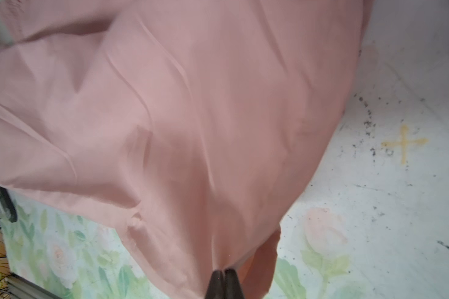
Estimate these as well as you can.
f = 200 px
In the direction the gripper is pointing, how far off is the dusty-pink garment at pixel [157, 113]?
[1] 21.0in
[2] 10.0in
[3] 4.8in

3

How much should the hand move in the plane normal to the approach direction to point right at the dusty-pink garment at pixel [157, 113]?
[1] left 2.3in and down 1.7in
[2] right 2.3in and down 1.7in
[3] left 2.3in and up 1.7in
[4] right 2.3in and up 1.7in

3

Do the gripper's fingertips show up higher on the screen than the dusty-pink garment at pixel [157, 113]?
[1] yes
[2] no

2

